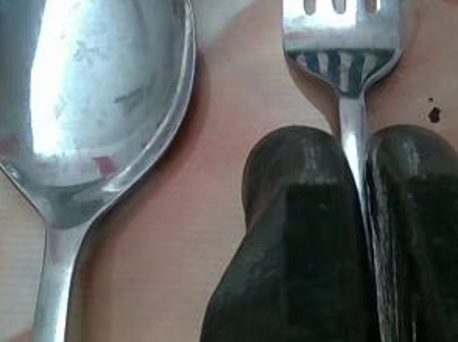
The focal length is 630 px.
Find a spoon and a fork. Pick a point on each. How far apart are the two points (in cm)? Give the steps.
Spoon: pixel (81, 69), depth ≈ 10.2 cm
Fork: pixel (348, 47), depth ≈ 11.7 cm
Offset in the image plane ≈ 4.6 cm
Depth offset = 11.7 − 10.2 = 1.5 cm
Distance = √(offset in the image plane² + depth offset²) = √(4.6² + 1.5²) = 4.8 cm
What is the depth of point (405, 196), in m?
0.076
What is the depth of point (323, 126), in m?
0.111
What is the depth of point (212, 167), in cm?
10.7
